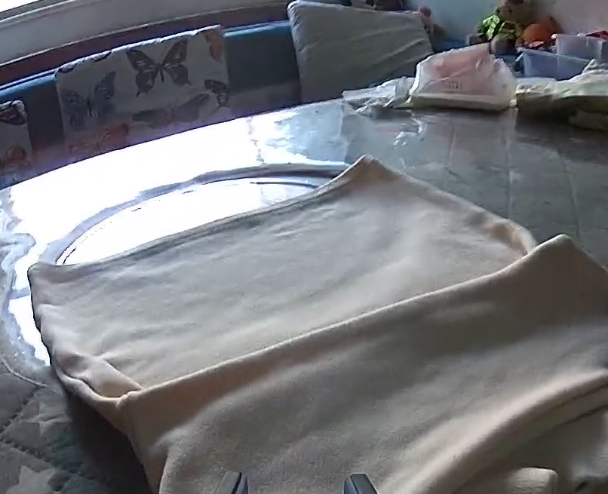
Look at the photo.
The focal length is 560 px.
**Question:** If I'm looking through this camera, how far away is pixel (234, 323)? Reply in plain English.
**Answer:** Along the camera's viewing axis, pixel (234, 323) is 28.9 cm out.

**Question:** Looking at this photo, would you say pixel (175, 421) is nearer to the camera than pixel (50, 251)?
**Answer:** Yes

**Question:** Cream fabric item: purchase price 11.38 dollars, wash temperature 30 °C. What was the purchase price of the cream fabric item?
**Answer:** 11.38 dollars

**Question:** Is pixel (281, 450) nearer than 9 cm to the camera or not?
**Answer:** No

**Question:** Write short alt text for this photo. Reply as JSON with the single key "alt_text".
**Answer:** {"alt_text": "A cream piece of fabric lies partly folded on a shiny covered table, with plastic bags and butterfly-patterned fabric in the background."}

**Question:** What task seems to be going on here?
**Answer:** Folding a piece of clothing or cloth

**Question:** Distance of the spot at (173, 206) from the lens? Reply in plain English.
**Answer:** The range from the camera to the spot at (173, 206) is 47.2 cm.

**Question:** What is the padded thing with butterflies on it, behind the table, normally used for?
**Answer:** Sitting or leaning on

